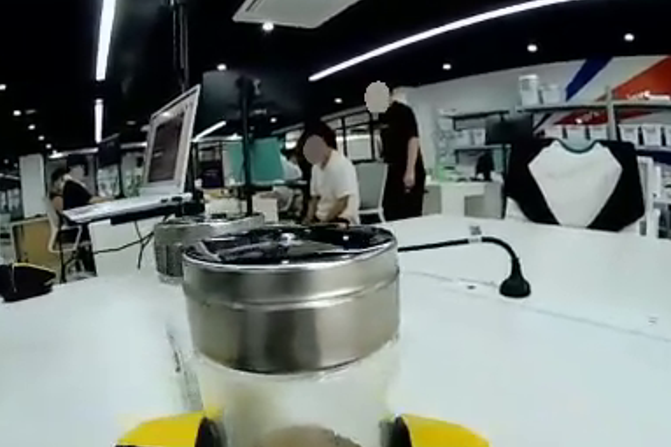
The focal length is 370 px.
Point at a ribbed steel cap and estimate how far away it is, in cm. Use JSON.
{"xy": [281, 297], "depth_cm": 7.1}
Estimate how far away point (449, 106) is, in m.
5.37
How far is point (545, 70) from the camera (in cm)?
403.4
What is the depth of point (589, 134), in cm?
357.3
